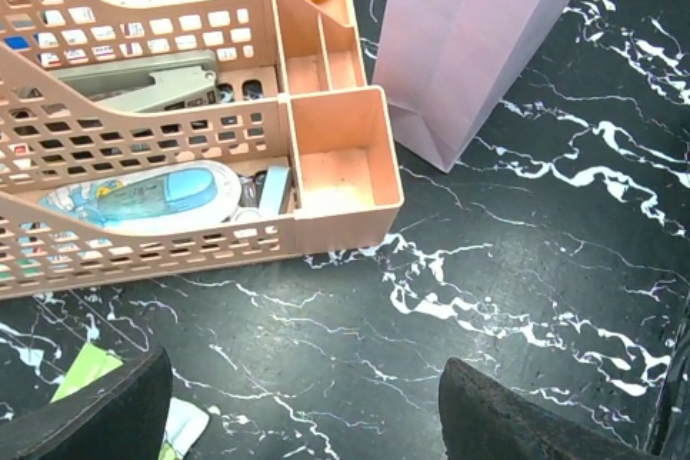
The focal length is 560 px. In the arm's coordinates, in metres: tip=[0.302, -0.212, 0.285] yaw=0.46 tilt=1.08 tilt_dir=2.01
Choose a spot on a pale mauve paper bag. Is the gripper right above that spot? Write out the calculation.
Pale mauve paper bag: at (469, 16)
Going straight down, the gripper lands at: (294, 400)
Offset right in the picture ≈ 0.091 m
Offset up in the picture ≈ 0.197 m
Picture right, in the arm's axes = (cos(yaw), sin(yaw)) = (cos(0.46), sin(0.46)) = (0.896, 0.444)
Picture up, in the arm's axes = (-sin(yaw), cos(yaw)) = (-0.444, 0.896)
Move = offset right · picture right + offset up · picture up = 0.091 · (0.896, 0.444) + 0.197 · (-0.444, 0.896) = (-0.006, 0.217) m
Goal = tip + move = (0.302, -0.212) + (-0.006, 0.217) = (0.296, 0.005) m
Distance to move = √((-0.006)² + 0.217²) = 0.217 m
Lined up (within 0.02 m)? 0.217 ≥ 0.02, so no
